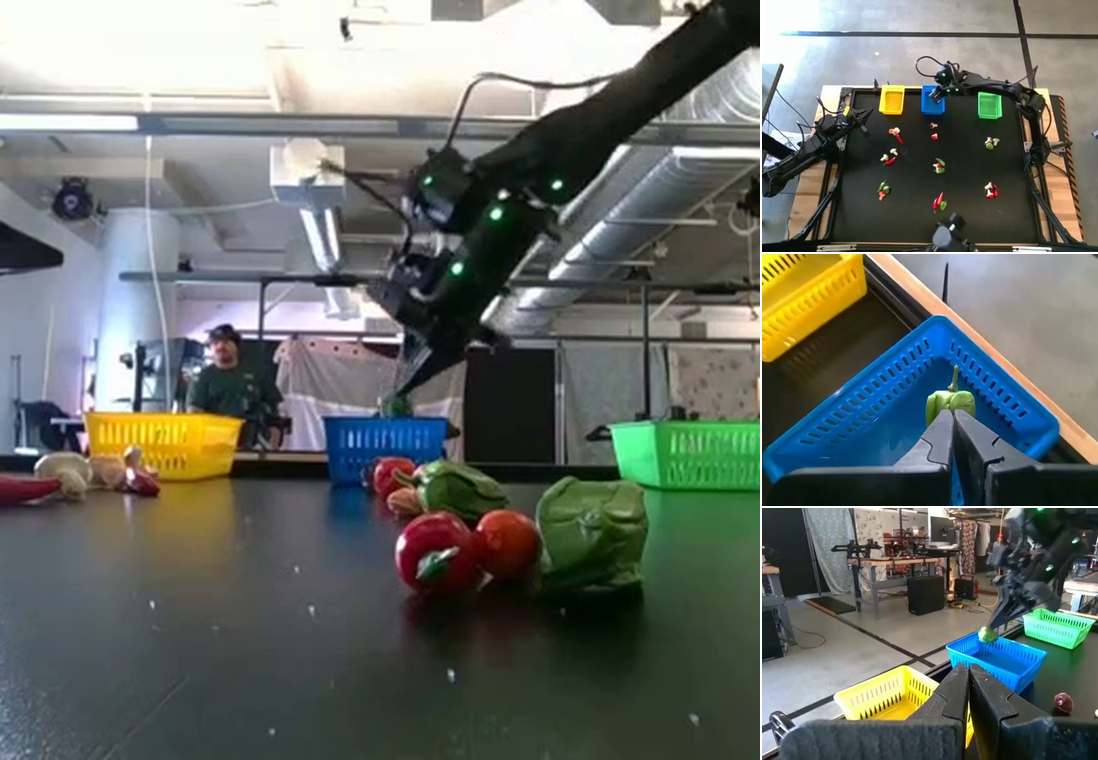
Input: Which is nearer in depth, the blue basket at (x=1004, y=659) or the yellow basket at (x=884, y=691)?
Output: the yellow basket
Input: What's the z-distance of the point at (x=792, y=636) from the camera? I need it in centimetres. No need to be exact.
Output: approximately 282 centimeters
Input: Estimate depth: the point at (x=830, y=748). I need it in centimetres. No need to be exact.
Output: approximately 4 centimeters
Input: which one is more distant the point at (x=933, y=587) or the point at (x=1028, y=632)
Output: the point at (x=933, y=587)
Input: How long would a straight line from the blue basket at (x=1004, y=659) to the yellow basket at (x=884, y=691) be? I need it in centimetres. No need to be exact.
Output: approximately 25 centimeters
